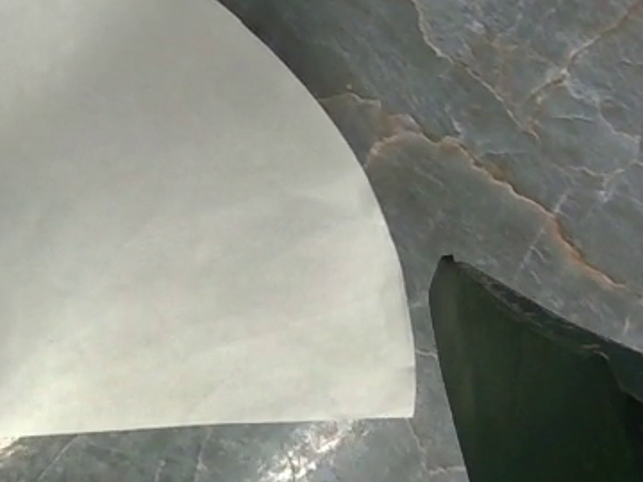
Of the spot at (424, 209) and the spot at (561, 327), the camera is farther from the spot at (424, 209).
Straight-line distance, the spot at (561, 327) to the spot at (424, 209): 7.3 centimetres.
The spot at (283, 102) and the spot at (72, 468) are 9.8 centimetres apart.
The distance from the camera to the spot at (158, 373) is 17.7 centimetres.
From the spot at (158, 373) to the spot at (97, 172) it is 5.0 centimetres.
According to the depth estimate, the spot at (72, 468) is 17.9 centimetres from the camera.
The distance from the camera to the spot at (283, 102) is 16.5 centimetres.
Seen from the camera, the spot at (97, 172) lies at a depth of 15.6 centimetres.
